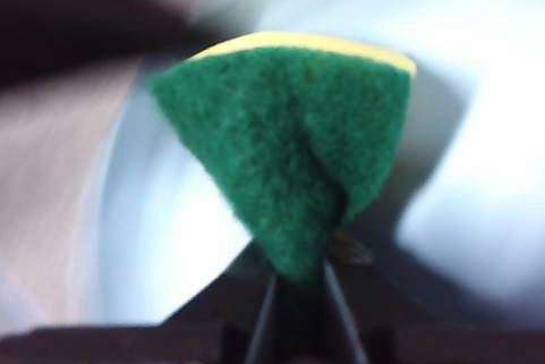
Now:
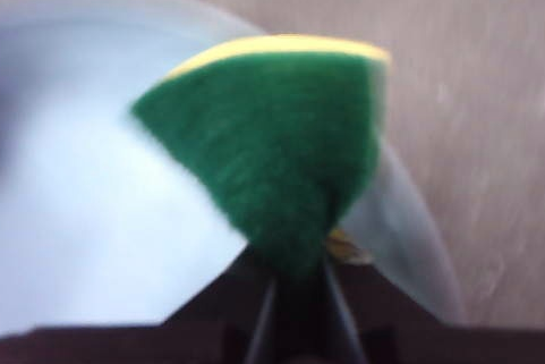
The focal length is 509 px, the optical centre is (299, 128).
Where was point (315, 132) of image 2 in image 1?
moved
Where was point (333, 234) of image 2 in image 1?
on the gripper
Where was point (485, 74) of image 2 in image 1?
out of view
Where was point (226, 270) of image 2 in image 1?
on the gripper
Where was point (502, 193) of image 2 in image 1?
out of view
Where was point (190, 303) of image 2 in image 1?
on the gripper
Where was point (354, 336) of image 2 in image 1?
on the gripper
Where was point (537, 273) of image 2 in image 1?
out of view
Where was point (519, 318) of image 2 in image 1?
out of view
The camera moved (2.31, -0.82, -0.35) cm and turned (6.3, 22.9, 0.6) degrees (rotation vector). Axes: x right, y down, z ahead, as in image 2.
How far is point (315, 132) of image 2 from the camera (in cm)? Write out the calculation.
In image 1: it moved, so can't triangulate
Depth: about 10.5 cm
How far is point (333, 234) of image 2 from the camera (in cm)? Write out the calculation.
In image 1: it moves with the camera, so can't triangulate
Depth: about 11.8 cm
